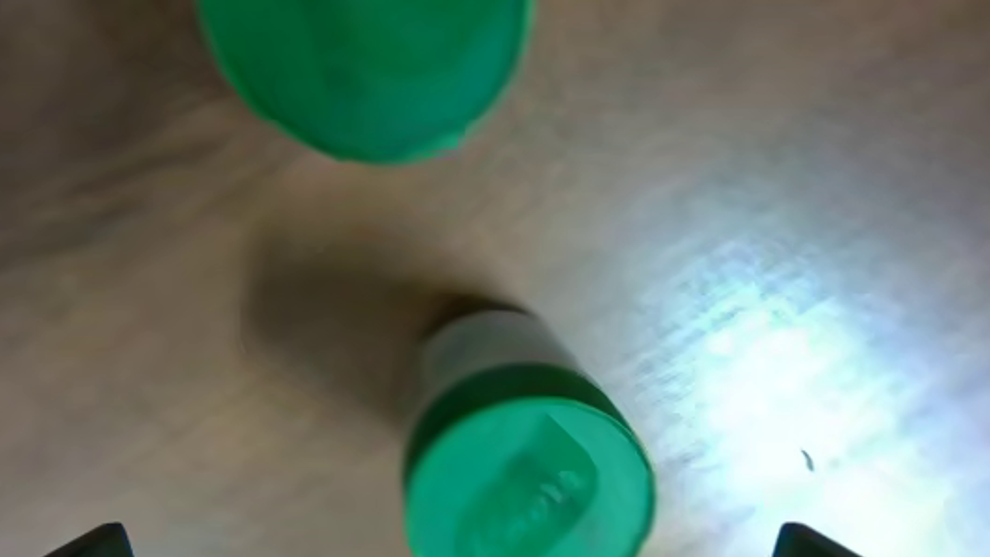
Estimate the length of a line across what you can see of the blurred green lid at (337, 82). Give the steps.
Real size ≈ 5.6 cm
Endpoints: (230, 82), (507, 82)
Size in pixels = 507 − 230 = 277 px
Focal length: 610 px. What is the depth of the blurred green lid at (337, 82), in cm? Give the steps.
Depth = focal length × real size ÷ size in pixels = 610 × 5.6 ÷ 277 = 12.3 cm
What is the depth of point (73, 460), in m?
0.231
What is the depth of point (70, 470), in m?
0.232
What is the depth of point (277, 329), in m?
0.221
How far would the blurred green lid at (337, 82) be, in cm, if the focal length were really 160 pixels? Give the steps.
Depth = focal length × real size ÷ size in pixels = 160 × 5.6 ÷ 277 = 3.2 cm
